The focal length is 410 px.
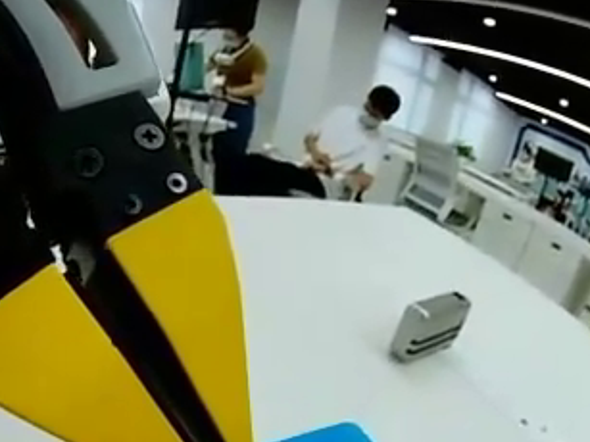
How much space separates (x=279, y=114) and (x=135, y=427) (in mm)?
4416

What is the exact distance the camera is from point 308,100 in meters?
3.98

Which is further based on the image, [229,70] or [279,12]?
[279,12]

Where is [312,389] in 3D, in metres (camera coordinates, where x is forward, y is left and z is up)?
(0.351, -0.019, -0.153)

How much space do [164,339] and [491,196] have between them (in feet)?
9.73

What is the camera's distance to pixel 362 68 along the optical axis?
13.235 feet

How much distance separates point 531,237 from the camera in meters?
2.37

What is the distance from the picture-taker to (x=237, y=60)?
2.43m

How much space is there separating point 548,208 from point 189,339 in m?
5.69

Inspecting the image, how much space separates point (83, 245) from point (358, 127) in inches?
89.27

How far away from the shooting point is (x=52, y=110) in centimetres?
5.9

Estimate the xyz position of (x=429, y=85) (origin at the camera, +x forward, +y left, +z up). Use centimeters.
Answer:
(551.5, -199.7, 203.9)

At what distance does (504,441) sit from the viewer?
13.40 inches

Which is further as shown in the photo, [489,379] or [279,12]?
[279,12]

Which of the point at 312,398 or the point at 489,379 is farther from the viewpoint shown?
the point at 489,379

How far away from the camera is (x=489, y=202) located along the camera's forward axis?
265.9cm

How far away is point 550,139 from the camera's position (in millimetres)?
5863
